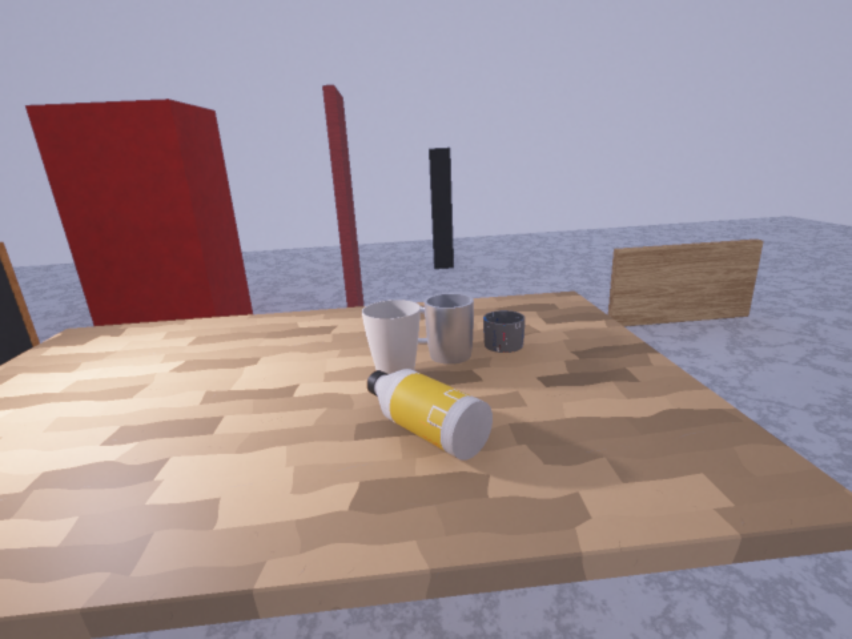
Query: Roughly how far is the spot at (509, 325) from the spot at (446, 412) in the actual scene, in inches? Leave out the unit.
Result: 10.6
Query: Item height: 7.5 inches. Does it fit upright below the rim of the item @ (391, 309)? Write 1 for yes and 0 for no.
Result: 0
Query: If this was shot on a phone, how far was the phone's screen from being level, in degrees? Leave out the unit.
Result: 70
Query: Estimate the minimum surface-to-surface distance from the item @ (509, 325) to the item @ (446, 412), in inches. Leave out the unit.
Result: 7.3
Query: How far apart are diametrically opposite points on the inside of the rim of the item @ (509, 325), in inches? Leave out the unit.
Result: 2.3
